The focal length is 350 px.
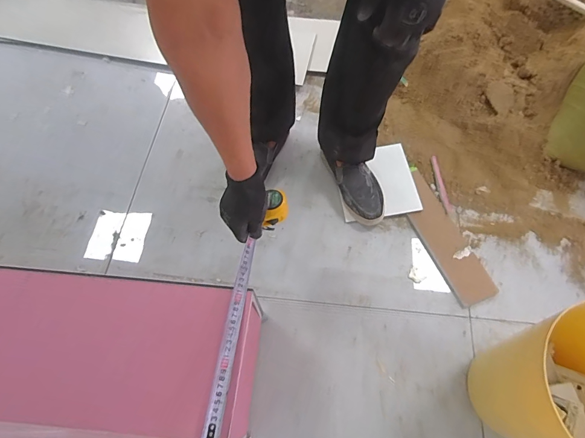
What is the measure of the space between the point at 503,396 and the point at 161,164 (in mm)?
865

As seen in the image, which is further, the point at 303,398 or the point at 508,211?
the point at 508,211

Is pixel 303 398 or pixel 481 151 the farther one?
pixel 481 151

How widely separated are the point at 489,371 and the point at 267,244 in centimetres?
49.4

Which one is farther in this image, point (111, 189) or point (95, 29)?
point (95, 29)

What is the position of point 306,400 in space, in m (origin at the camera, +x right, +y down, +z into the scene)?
(0.028, 0.337, 0.635)

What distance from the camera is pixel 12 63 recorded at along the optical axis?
1.027m

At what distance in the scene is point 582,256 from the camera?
2.509 feet

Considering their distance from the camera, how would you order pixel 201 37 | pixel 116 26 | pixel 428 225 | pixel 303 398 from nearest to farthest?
1. pixel 201 37
2. pixel 303 398
3. pixel 428 225
4. pixel 116 26

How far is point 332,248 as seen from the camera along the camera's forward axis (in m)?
0.786

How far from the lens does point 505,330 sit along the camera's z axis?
27.12 inches

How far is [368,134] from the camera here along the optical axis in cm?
75.8

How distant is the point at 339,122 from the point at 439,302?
43.7 centimetres

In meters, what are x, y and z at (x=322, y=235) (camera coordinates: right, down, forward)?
(0.072, 0.039, 0.801)

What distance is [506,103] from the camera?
86.8cm

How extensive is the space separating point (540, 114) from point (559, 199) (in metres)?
0.227

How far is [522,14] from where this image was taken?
0.967 m

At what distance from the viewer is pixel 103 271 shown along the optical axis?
0.758m

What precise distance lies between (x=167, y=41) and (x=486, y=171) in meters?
0.813

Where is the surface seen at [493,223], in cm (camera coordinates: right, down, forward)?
(48.4, 1.1, 80.7)

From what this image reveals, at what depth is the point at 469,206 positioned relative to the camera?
0.831 metres

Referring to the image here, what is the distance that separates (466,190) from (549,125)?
27.4cm

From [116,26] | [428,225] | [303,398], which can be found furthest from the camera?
[116,26]
